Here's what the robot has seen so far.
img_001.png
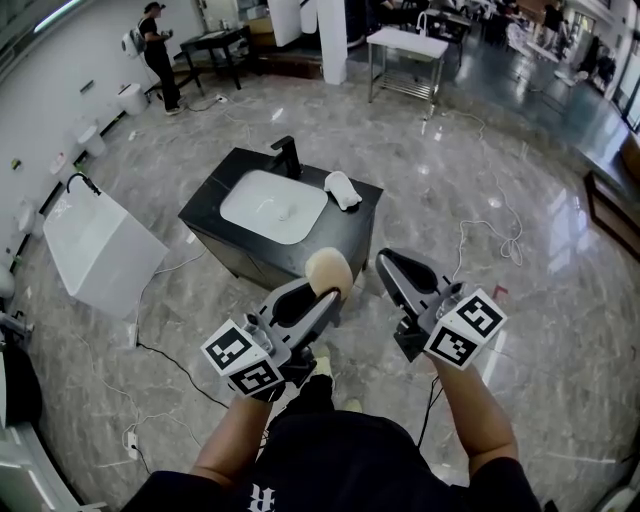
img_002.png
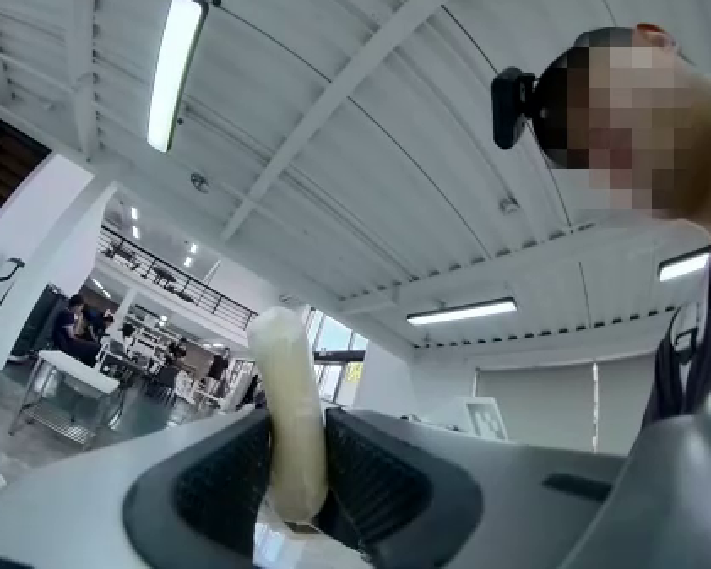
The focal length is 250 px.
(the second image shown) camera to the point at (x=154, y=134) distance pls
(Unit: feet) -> ~4.2 ft.
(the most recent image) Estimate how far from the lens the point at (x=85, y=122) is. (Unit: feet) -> ~4.2 ft.
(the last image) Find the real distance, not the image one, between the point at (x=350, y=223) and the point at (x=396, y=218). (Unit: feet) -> ~1.4 ft.
